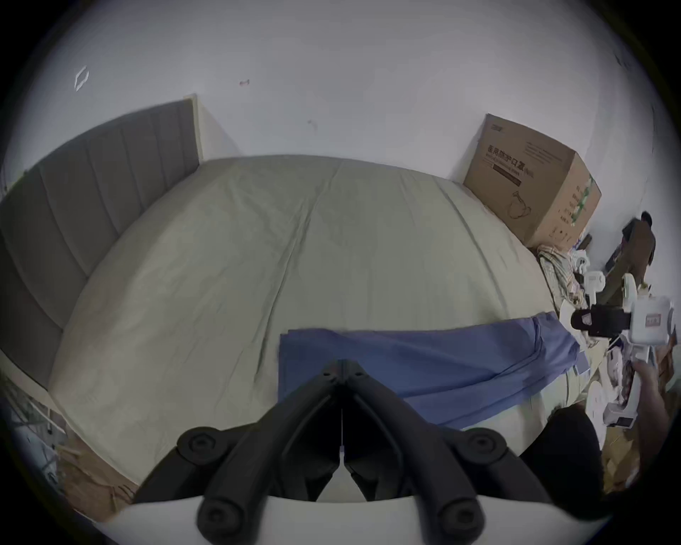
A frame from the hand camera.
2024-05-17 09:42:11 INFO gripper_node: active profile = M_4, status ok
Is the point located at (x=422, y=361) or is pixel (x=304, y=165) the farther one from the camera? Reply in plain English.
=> Pixel (x=304, y=165) is farther.
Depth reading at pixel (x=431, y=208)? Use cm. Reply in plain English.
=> That's 61.8 centimeters.
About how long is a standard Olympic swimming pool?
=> 50 metres
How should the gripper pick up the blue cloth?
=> Pinch it gently by an edge or a fold and lift slowly so it doesn't snag.
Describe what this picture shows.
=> A black gripper reaches over a large bed with a pale cover, with fabric laid across it, a carton near the far corner, and a person's hand holding a white device at the right.
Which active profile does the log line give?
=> M_4
